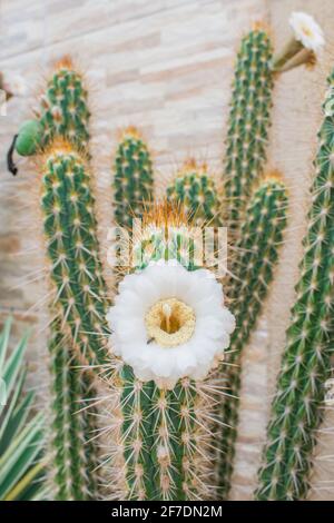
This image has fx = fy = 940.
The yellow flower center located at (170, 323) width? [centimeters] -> Probably around 4.4 centimetres.
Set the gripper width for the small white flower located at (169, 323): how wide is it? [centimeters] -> About 11.1 centimetres, judging by the image.
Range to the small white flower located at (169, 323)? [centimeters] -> About 87.0 centimetres from the camera.
